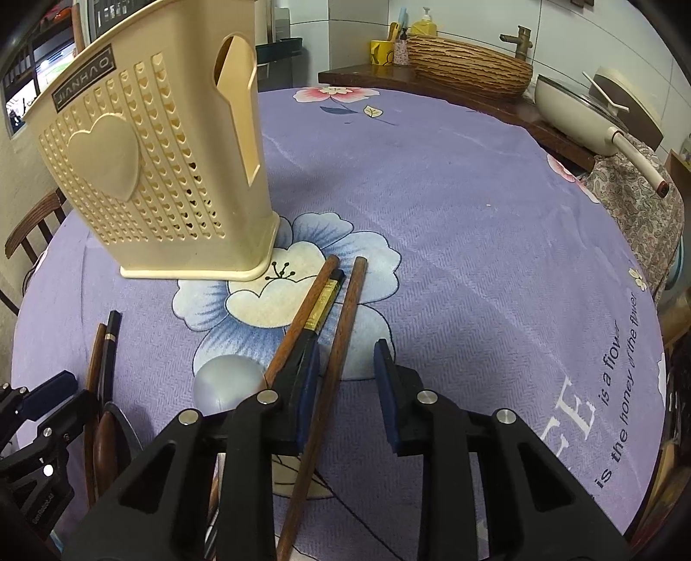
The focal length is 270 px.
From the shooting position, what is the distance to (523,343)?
4.83 inches

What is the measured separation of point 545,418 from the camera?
0.094 m

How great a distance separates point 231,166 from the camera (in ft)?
0.335

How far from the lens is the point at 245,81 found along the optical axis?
0.099 m

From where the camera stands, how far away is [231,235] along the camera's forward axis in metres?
0.130

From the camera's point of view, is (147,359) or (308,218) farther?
(308,218)

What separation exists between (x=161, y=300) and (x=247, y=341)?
7.4cm

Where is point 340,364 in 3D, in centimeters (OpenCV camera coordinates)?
(-0.2, 4.2, 12.4)

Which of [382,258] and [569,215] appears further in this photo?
[569,215]

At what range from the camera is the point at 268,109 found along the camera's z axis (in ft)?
1.139

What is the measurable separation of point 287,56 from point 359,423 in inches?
34.64

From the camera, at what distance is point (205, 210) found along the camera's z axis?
11.3 centimetres

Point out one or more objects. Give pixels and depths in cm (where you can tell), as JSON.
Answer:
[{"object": "cream perforated utensil holder", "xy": [151, 173], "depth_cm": 9.2}, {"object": "white pan", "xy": [575, 108]}, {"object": "woven basket", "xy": [467, 65], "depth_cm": 43.5}]

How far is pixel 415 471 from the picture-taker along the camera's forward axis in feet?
0.300

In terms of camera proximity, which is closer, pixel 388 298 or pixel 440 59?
pixel 388 298

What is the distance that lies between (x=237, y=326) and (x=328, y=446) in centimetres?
8.0

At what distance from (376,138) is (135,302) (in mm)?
287

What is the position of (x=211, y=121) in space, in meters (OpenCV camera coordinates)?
(-0.051, -0.060, 0.080)
